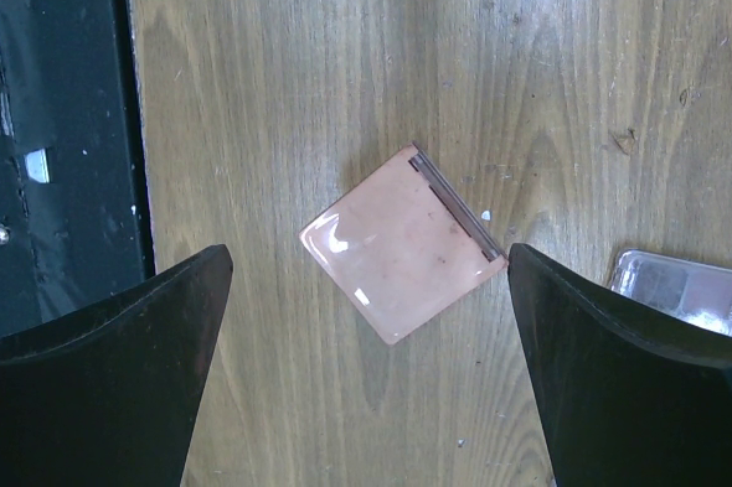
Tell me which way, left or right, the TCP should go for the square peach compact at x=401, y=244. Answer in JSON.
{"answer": "right"}
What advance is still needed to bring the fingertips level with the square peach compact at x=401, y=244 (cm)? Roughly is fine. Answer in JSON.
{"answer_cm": 4}
